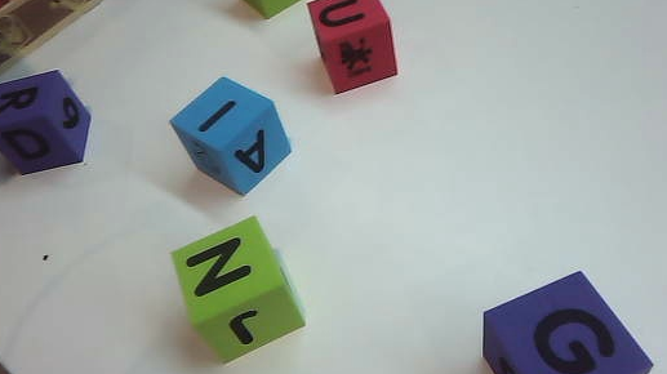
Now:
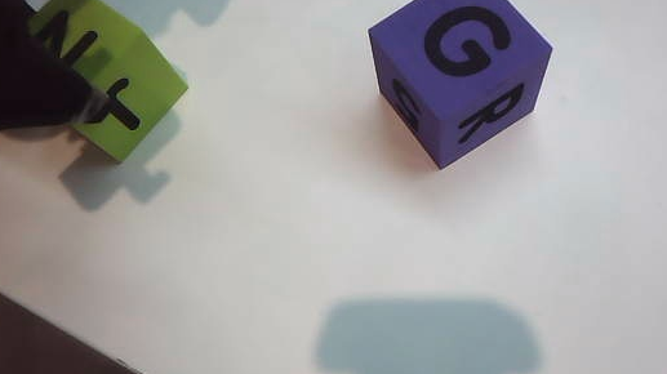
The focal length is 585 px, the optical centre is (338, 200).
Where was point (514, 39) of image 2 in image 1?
[617, 349]
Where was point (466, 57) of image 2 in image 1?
[572, 356]
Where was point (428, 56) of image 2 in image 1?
[537, 347]
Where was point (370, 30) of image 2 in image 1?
[485, 312]
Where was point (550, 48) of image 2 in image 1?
[651, 364]
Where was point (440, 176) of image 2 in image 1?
out of view
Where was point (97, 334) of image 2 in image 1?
out of view
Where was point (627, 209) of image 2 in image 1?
out of view
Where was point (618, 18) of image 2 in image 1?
out of view
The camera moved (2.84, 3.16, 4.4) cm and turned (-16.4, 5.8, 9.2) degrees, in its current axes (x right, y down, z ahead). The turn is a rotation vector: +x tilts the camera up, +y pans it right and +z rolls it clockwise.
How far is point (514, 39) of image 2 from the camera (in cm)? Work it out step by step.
Same point in image 1: (617, 349)
Lens distortion: small
With the camera's turn undone = (617, 349) rotated by (16.4, -5.8, -9.2) degrees = (548, 138)
Shift in y = 138 − 39 = 99 px
Pixels from centre = 138 − 200 = -62 px
Depth = (focal length × move down − pixels from centre × move ahead) ÷ shift = (585 × 3.16 − (-62) × 4.4) ÷ 99 = (1848.6 − (-272.8)) ÷ 99 = 2121.4 ÷ 99 = 21.4 cm
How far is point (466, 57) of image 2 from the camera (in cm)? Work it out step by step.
Same point in image 1: (572, 356)
Lens distortion: small
With the camera's turn undone = (572, 356) rotated by (16.4, -5.8, -9.2) degrees = (508, 151)
Shift in y = 151 − 57 = 94 px
Pixels from centre = 151 − 200 = -49 px
Depth = (focal length × move down − pixels from centre × move ahead) ÷ shift = (585 × 3.16 − (-49) × 4.4) ÷ 94 = (1848.6 − (-215.6)) ÷ 94 = 2064.2 ÷ 94 = 22.0 cm
